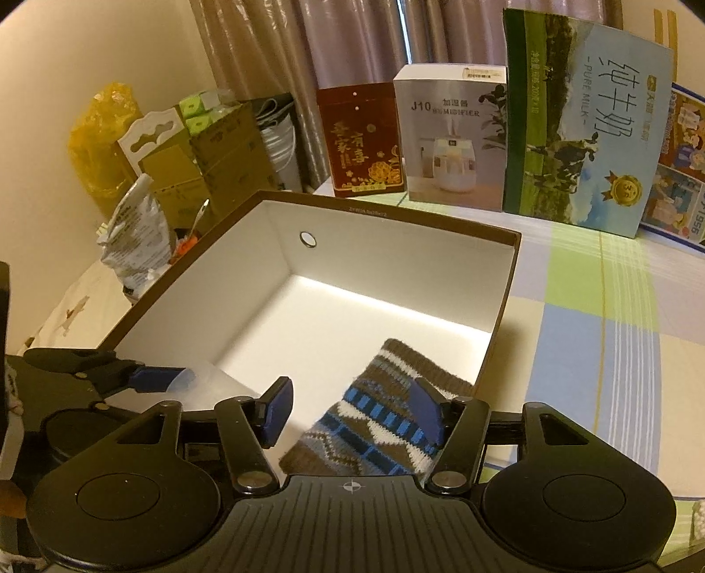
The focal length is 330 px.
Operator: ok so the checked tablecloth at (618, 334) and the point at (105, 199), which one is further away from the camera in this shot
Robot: the point at (105, 199)
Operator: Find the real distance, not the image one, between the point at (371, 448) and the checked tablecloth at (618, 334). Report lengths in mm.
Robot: 265 mm
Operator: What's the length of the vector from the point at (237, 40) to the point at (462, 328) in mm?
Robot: 1711 mm
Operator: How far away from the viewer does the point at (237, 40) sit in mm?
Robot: 1234 mm
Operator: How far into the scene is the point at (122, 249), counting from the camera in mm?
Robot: 840 mm
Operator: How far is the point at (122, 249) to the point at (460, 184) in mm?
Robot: 952 mm
